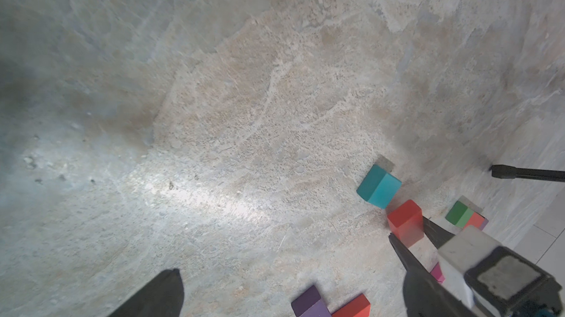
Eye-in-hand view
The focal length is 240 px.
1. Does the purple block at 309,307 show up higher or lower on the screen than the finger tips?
lower
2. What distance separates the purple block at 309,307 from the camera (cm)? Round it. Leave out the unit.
23
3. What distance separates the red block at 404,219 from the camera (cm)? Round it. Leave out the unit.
24
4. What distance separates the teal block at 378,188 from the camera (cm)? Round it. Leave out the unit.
20
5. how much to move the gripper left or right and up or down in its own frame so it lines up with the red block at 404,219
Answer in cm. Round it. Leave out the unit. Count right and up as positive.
(11, -8)
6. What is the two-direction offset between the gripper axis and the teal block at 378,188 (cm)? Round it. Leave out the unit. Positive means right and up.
(7, -4)
